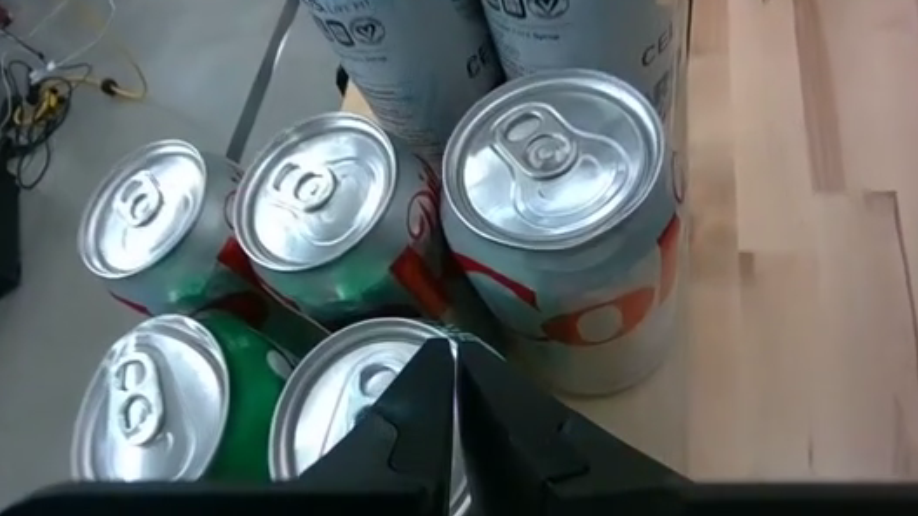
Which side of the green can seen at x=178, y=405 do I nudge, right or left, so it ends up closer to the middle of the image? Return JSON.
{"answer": "left"}
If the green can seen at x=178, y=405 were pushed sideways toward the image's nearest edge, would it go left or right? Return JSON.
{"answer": "left"}
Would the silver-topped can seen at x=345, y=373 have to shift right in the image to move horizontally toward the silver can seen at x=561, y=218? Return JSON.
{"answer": "yes"}
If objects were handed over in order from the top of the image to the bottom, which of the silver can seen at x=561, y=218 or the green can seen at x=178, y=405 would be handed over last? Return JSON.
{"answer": "the green can"}
